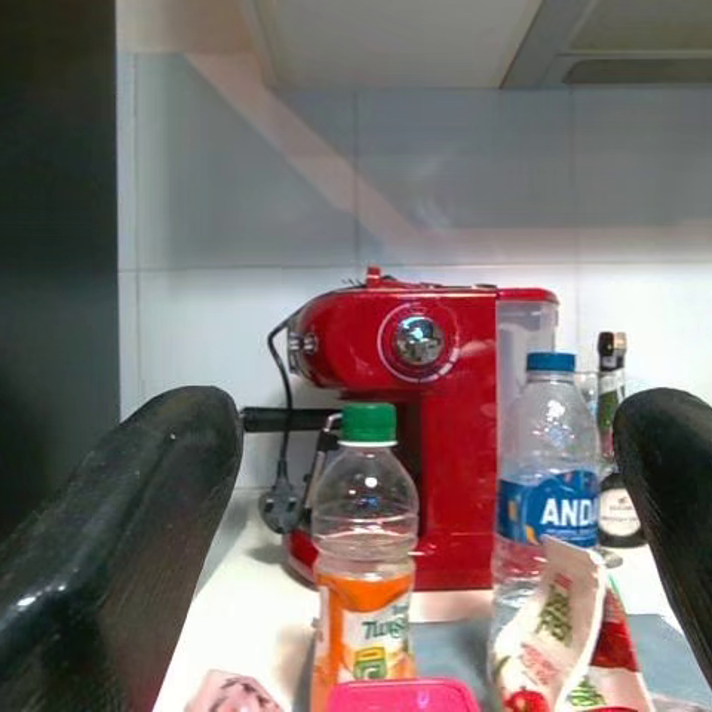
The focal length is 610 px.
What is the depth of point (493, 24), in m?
0.648
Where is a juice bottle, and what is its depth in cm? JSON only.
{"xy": [365, 505], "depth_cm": 31.5}
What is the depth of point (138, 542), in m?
0.063
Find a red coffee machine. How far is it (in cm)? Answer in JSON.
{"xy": [417, 347], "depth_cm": 54.1}
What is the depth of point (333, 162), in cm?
78.9
